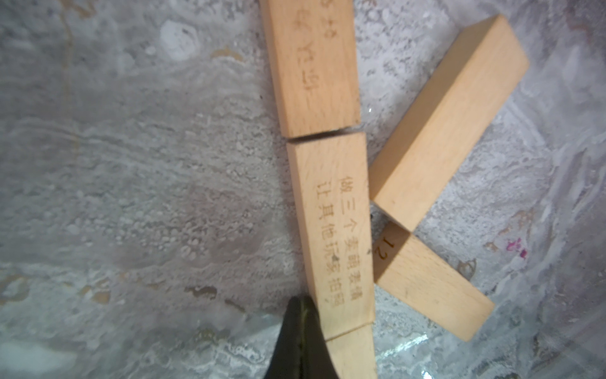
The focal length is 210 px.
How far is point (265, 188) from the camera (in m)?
0.08
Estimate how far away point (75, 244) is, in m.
0.07
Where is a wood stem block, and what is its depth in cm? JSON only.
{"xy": [483, 67], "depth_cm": 7.6}
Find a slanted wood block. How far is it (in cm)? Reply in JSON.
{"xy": [310, 36], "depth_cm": 5.9}
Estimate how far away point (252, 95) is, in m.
0.07
